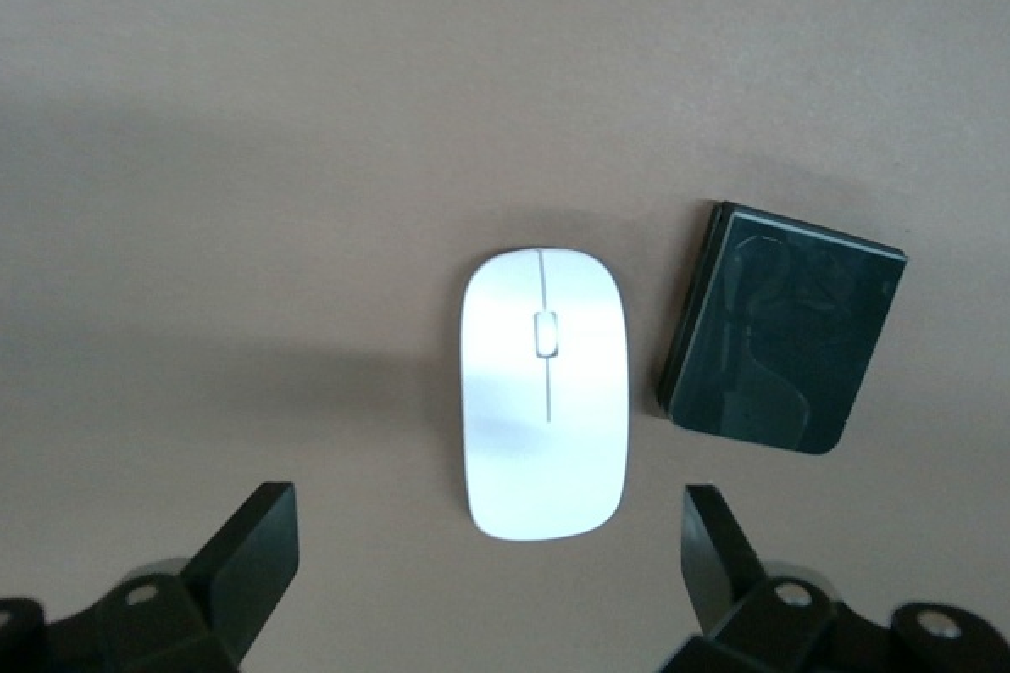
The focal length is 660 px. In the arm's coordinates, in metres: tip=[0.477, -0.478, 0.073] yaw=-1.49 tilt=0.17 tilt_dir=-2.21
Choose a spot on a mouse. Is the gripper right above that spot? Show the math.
Mouse: pixel (546, 411)
Spot straight below the gripper: (479, 433)
Error right in the picture ≈ 0.022 m
Error up in the picture ≈ 0.007 m
Picture right, in the arm's axes = (cos(yaw), sin(yaw)) = (cos(-1.49), sin(-1.49)) = (0.081, -0.997)
Picture up, in the arm's axes = (-sin(yaw), cos(yaw)) = (0.997, 0.081)
Move = error right × picture right + error up × picture up = 0.022 × (0.081, -0.997) + 0.007 × (0.997, 0.081) = (0.009, -0.021) m
Target = tip + move = (0.477, -0.478) + (0.009, -0.021) = (0.486, -0.499) m
Length of the move = √(0.009² + (-0.021)²) = 0.023 m
Lined up (within 0.02 m)? 0.023 ≥ 0.02, so no
